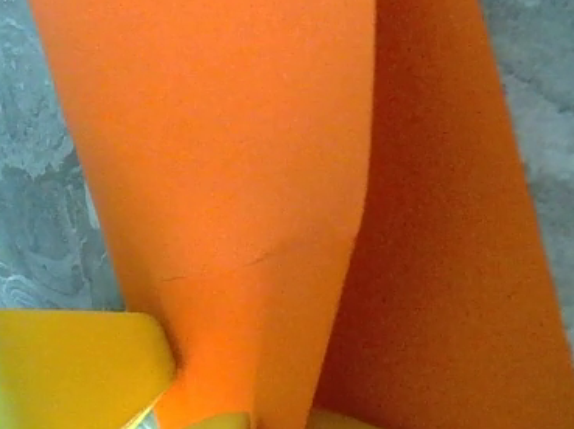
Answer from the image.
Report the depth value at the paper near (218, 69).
91 millimetres from the camera.
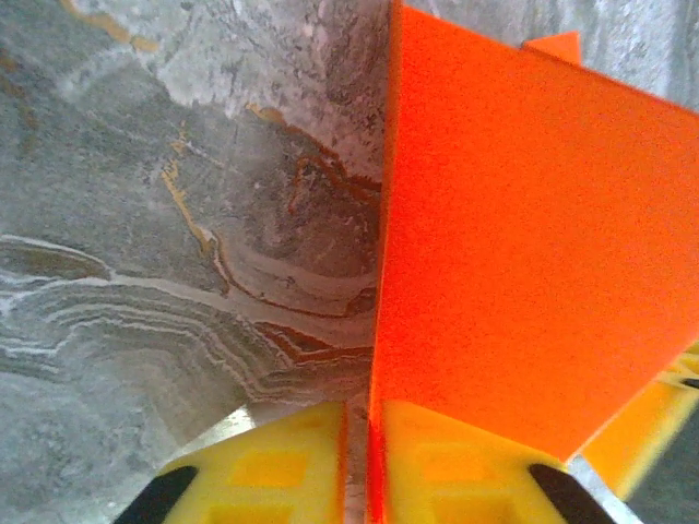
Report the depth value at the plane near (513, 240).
101 millimetres from the camera.
